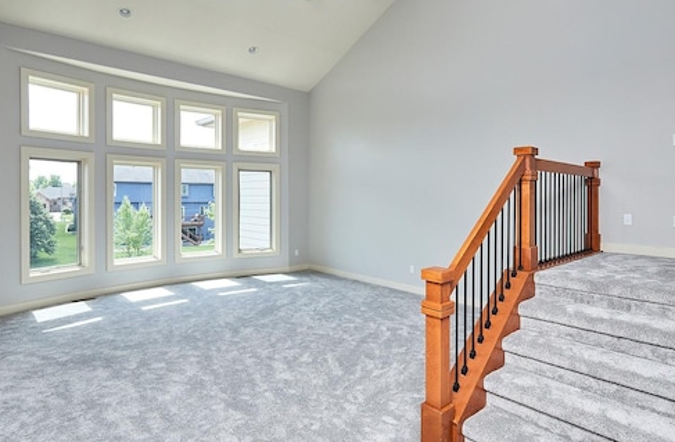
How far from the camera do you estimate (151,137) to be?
22.0 feet

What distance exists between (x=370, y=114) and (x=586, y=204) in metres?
3.50

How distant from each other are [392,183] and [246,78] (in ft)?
10.1

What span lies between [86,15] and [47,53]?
71cm

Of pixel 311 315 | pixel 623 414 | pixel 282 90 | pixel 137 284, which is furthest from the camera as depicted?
pixel 282 90

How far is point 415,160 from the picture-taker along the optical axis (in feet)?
19.9

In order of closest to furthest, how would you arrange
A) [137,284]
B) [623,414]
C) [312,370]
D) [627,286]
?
[623,414] < [627,286] < [312,370] < [137,284]

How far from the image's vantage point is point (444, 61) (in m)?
5.65

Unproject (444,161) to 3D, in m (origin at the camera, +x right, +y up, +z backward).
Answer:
(1.44, 0.81, -5.70)

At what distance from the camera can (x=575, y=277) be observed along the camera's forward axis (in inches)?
118

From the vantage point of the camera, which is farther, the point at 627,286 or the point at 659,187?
the point at 659,187

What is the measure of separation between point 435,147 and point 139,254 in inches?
185

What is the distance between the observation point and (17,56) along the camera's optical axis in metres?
5.18

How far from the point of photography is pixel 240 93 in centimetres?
714

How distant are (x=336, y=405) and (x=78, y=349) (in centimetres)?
261

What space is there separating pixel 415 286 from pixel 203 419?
3893 mm

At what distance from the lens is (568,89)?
4.47 m

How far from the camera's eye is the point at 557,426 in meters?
2.30

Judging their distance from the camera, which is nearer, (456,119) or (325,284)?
(456,119)

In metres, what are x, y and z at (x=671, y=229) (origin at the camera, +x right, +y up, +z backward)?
(3.10, -0.07, -3.92)

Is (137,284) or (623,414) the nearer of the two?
(623,414)

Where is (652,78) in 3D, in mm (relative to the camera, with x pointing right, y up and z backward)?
(2964, 1345, -3899)

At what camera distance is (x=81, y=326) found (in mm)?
4781
